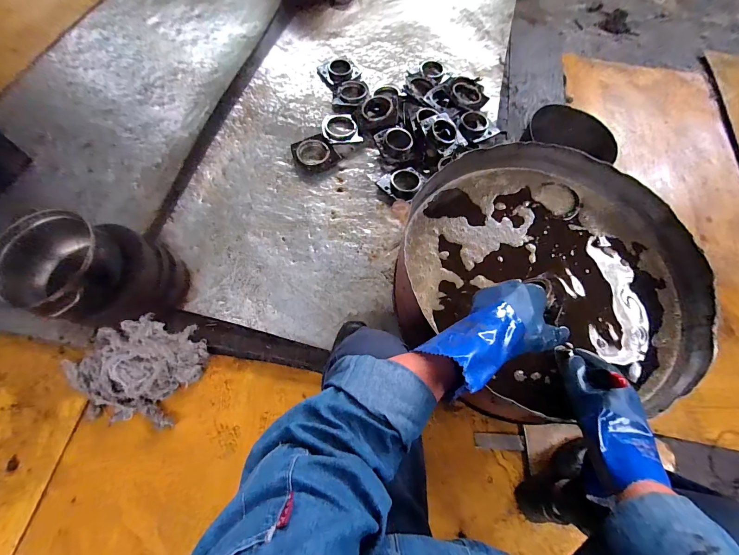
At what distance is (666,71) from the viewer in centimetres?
134.2

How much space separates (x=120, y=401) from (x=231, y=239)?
1.715 feet

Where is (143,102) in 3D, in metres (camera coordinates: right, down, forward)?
(-0.854, -0.660, 1.198)

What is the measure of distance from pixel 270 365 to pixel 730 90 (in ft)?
6.694

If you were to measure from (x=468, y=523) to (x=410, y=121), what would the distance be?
1.204 metres

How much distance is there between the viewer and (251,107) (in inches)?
45.87

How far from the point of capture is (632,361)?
607mm

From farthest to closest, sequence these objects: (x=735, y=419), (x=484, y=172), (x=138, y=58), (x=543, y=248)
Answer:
(x=138, y=58) → (x=735, y=419) → (x=484, y=172) → (x=543, y=248)

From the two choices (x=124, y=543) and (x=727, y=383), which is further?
(x=727, y=383)

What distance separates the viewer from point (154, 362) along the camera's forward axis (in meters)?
0.802

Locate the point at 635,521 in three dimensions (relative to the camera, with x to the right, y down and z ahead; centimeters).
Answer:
(26.8, 24.6, 32.0)

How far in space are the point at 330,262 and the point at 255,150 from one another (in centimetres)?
51.5

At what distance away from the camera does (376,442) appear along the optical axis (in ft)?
1.015

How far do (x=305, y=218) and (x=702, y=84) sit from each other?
1722 millimetres

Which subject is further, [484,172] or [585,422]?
[484,172]

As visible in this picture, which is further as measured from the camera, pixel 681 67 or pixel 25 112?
pixel 681 67

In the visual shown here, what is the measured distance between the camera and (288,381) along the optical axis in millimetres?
876

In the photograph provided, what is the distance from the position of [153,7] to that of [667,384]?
2.132 meters

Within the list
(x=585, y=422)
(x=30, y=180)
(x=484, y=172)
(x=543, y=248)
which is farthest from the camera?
(x=30, y=180)

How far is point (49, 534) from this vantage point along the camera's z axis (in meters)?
0.747

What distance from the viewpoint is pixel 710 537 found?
0.290m

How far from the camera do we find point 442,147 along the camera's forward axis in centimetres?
108.8

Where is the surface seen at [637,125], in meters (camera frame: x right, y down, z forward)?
(1.067, -0.602, 1.261)
